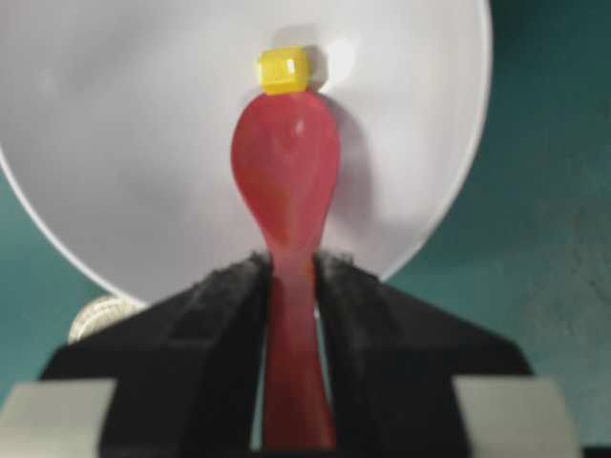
> Tell me how far it is between the spot at pixel (x=442, y=236) and the spot at pixel (x=557, y=237). Give it in cm. Digits only.
4.2
> Is distance camera to the spot at pixel (x=291, y=391) smaller than 20 centimeters? Reply YES or NO.
YES
> Please tell me the depth of the spot at pixel (x=552, y=253) as seen from the camera. Give it in cm. Digits only.
23.5
> Along the viewing direction, how far away is the spot at pixel (x=557, y=237), in cm? Digits only.
23.3
